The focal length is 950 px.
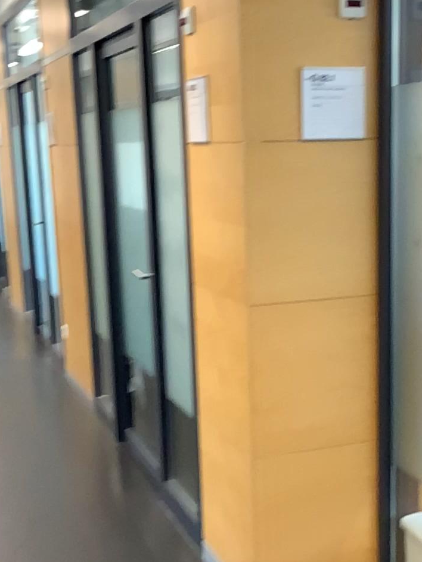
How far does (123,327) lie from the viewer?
15.6 feet

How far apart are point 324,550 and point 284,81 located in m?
1.54

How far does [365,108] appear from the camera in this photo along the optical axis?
2.98 meters

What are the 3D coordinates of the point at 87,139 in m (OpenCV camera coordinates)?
(-0.62, -0.71, 4.90)

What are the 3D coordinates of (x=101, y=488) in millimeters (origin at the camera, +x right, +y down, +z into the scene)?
(-514, 971, 4462)

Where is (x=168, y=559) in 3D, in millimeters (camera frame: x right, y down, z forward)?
(-167, 1082, 3667)

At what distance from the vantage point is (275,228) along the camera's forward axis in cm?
293

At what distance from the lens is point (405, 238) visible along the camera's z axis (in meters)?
3.11

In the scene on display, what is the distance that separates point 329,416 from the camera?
3074 mm

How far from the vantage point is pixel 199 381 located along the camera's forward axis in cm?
311

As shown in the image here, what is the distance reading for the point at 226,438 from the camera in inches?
121

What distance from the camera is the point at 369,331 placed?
3.09 m

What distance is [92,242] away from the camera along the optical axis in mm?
4943
